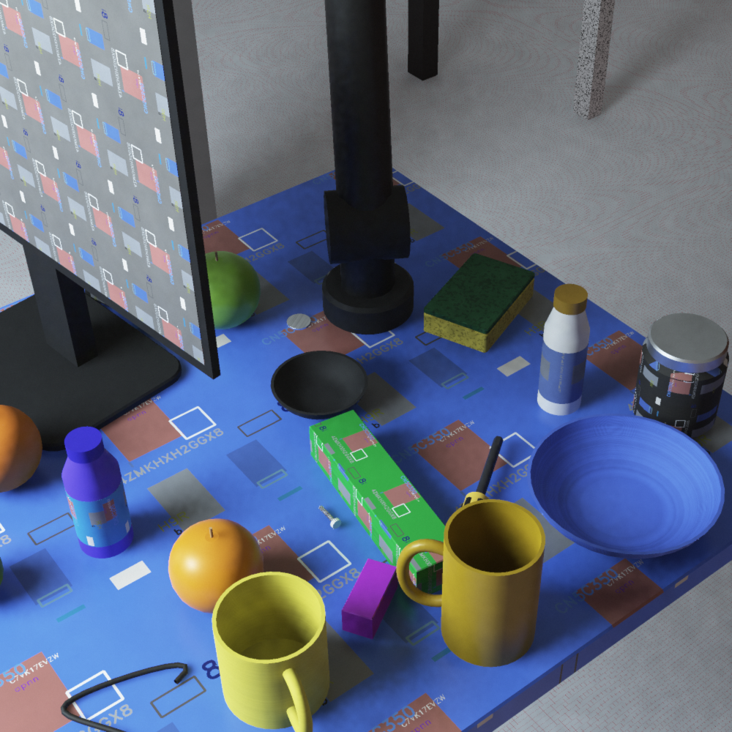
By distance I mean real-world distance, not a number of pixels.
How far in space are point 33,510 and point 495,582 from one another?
1.457 ft

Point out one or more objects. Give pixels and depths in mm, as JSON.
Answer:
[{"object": "sponge", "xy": [479, 302], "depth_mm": 1264}]

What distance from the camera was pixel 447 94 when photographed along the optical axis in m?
3.45

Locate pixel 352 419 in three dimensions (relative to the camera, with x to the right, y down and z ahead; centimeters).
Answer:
(-1.2, 4.9, 112.5)

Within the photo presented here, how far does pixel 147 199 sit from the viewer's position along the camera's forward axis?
3.066 ft

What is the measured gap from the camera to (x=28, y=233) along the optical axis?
1.13 m

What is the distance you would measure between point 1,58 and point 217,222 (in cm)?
46.9

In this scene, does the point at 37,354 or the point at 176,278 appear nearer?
the point at 176,278

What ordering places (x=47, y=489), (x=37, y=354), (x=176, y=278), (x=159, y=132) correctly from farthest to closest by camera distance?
(x=37, y=354) → (x=47, y=489) → (x=176, y=278) → (x=159, y=132)

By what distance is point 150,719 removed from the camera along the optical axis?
93.2cm

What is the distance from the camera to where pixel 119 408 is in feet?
3.88

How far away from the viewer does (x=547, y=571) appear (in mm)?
1035

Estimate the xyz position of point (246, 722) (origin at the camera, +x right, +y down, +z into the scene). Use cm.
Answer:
(-9.1, 27.0, 92.8)

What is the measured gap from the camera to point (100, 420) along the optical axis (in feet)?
3.85

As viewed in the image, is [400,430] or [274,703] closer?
[274,703]

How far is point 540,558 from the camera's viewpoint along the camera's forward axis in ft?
2.97

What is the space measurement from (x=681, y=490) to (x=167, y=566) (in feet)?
1.50

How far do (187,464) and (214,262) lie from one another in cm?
22.7
